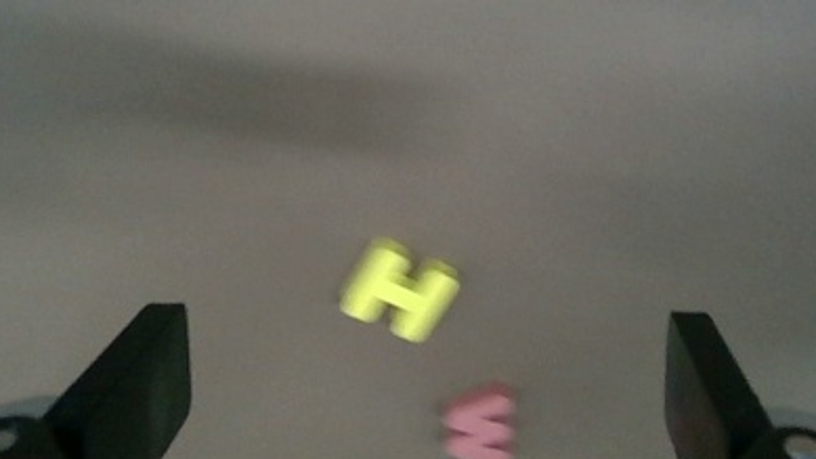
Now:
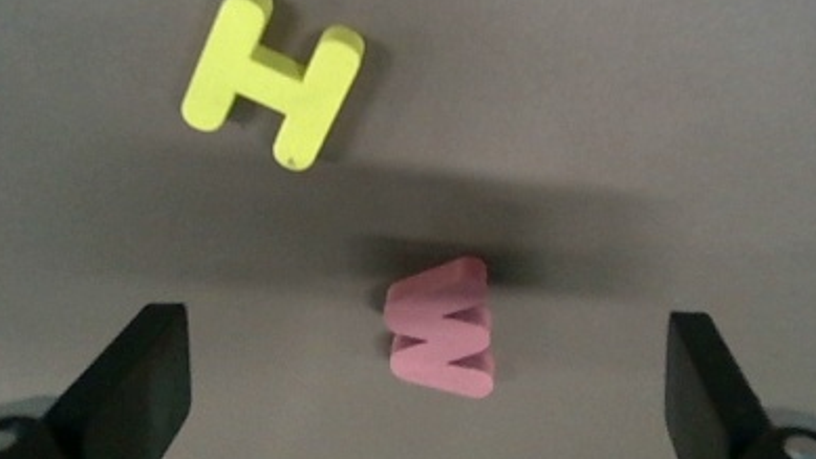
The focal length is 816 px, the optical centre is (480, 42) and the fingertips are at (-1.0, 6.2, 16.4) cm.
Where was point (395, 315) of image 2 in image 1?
[453, 419]
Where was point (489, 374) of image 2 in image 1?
[515, 454]
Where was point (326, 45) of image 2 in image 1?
[439, 276]
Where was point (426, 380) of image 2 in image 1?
[469, 457]
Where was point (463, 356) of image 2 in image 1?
[497, 443]
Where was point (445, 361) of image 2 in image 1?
[483, 446]
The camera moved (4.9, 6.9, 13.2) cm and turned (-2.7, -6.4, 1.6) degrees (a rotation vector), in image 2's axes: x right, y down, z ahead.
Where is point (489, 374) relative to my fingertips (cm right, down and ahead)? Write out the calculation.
Match in image 1: (515, 454)
Lens distortion: small
With the camera's turn undone = (515, 454) rotated by (2.7, 6.4, -1.6) degrees = (616, 409)
Disparity in x = 616 - 489 = 127 px
Pixels from centre = 616 - 480 = 136 px
Depth = (focal length × move right - pixels from centre × move ahead) / disparity = (816 × 4.9 - 136 × 13.2) / 127 = (3998.4 - 1795.2) / 127 = 2203.2 / 127 = 17.3 cm
Right of the camera = (x - centre x) × depth / focal length = (489 - 480) × 17.3 / 816 = 0.2 cm
Down from the camera = (y - centre y) × depth / focal length = (374 - 42) × 17.3 / 816 = 7.0 cm
Offset = (right, down, depth) - fingertips = (0.2, 7.0, 17.3) - (-1.0, 6.2, 16.4) = (1.2, 0.8, 0.9) cm
Between the fingers? maybe
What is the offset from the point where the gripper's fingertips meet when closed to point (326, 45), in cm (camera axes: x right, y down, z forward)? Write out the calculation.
Match in image 1: (439, 276)
Lens distortion: small
With the camera's turn undone = (439, 276) rotated by (2.7, 6.4, -1.6) degrees = (536, 235)
Disparity in x = 536 - 326 = 210 px
Pixels from centre = 536 - 480 = 56 px
Depth = (focal length × move right - pixels from centre × move ahead) / disparity = (816 × 4.9 - 56 × 13.2) / 210 = (3998.4 - 739.2) / 210 = 3259.2 / 210 = 15.5 cm
Right of the camera = (x - centre x) × depth / focal length = (326 - 480) × 15.5 / 816 = -2.9 cm
Down from the camera = (y - centre y) × depth / focal length = (45 - 42) × 15.5 / 816 = 0.1 cm
Offset = (right, down, depth) - fingertips = (-2.9, 0.1, 15.5) - (-1.0, 6.2, 16.4) = (-1.9, -6.1, -0.9) cm
Between the fingers? no
